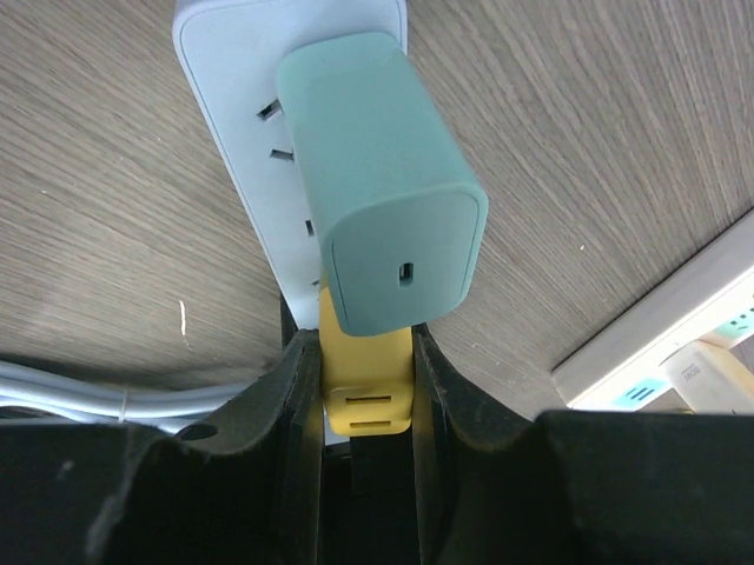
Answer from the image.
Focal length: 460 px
<question>Considering the gripper fingers open to 6 centimetres, is the teal charger too wide to fit between them? Yes or no?</question>
<answer>no</answer>
<question>camera frame: the location of the teal charger at (396,197) relative to the yellow plug at (368,371), as left/right, up/down, forward/back distances?</question>
<answer>right by 0.6 centimetres, up by 3.8 centimetres and back by 4.5 centimetres</answer>
